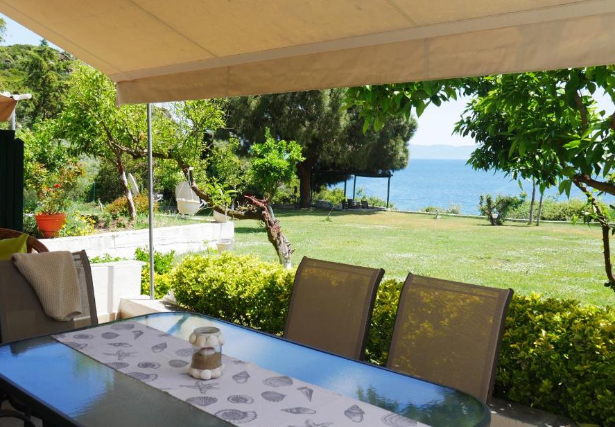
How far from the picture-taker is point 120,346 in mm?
2206

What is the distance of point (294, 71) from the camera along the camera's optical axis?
9.13 ft

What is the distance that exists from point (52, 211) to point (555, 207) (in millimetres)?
12824

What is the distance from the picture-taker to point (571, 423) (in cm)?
270

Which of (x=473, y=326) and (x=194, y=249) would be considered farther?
(x=194, y=249)

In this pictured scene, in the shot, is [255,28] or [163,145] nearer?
[255,28]

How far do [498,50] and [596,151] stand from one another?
79 cm

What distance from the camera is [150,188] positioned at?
4632 millimetres

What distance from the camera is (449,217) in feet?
53.9

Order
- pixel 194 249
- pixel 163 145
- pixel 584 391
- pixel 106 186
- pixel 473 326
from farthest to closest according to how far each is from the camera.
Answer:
pixel 106 186
pixel 194 249
pixel 163 145
pixel 584 391
pixel 473 326

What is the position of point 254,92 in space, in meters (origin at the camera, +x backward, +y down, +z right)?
(-3.03, -0.68, -0.30)

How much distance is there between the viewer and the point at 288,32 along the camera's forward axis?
2.68 m

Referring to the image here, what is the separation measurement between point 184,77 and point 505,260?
32.0 feet

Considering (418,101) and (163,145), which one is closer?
(418,101)

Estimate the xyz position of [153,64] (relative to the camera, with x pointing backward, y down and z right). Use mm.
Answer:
(-3479, -959, -988)

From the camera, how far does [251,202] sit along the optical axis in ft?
22.9

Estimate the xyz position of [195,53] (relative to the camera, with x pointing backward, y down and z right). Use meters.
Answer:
(-3.18, -0.94, -0.65)

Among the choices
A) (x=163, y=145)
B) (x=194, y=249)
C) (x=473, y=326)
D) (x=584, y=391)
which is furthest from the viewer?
(x=194, y=249)

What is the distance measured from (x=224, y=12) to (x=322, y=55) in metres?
0.53

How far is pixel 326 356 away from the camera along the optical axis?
211cm

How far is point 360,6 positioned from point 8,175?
409 centimetres

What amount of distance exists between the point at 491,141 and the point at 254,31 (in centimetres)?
204

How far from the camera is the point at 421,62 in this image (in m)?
2.32
